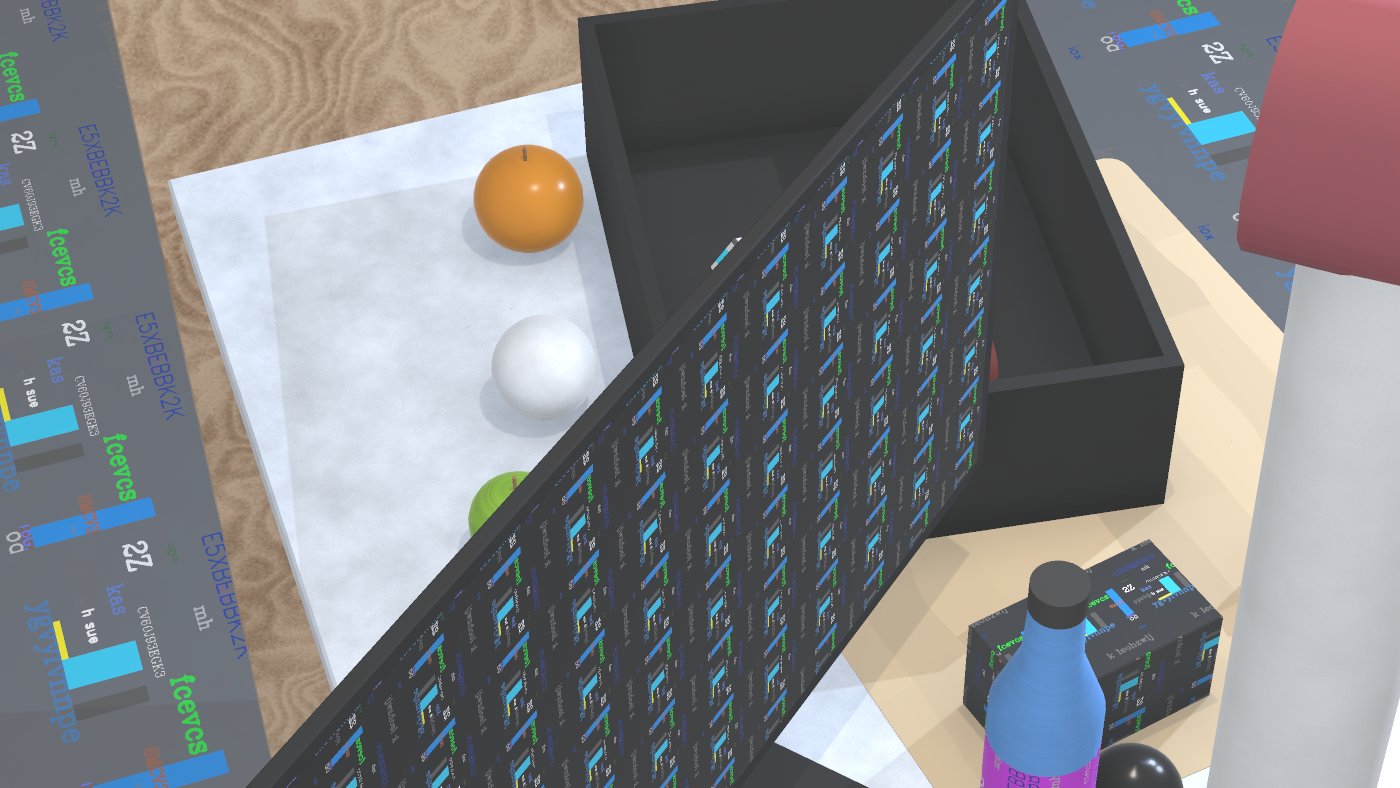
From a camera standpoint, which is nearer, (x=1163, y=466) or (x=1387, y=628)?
(x=1387, y=628)

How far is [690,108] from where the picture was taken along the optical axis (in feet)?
6.240

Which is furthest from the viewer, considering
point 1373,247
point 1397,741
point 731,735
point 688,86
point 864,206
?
point 688,86

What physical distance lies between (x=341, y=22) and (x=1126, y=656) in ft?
2.545

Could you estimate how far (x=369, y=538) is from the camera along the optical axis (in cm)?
167.5

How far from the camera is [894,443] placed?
4.734 ft

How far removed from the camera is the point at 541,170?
5.952 feet

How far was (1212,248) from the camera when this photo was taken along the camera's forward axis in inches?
124.34

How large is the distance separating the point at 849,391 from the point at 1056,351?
44.9cm

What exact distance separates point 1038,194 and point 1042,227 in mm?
22

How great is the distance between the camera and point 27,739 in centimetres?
268.9

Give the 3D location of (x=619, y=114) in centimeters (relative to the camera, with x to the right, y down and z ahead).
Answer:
(-5.6, -19.4, 189.5)

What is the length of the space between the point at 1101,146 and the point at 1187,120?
0.119 m

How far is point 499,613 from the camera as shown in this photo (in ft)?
3.600

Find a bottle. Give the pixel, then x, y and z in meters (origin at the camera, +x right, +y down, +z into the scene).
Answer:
(1047,693), at (0.174, 0.150, 1.365)

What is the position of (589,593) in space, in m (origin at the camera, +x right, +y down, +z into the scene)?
(-0.047, 0.085, 1.168)

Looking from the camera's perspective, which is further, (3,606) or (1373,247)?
(3,606)

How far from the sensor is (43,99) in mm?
3394
